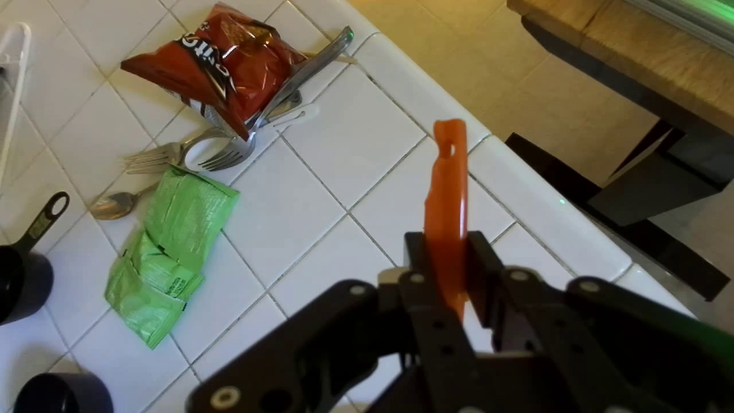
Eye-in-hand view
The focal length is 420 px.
Query: Suppose a depth-based mist overlay is applied to the picture. Which of the green sachet @ x=170, y=264 or the spatula @ x=448, y=201 would be hidden more by the mist?
Result: the green sachet
Query: Scrolling through this picture from its lower end, which of the green sachet @ x=170, y=264 or the spatula @ x=448, y=201 do you come across first?
Result: the green sachet
Query: If the spatula @ x=448, y=201 should be pushed away from the green sachet @ x=170, y=264, do the fingers go on its right or left side in the camera image?
Result: left
Query: To have a horizontal scan of the image reach the spatula @ x=448, y=201 only after the green sachet @ x=170, y=264, should it begin at the left or right edge?
Result: left
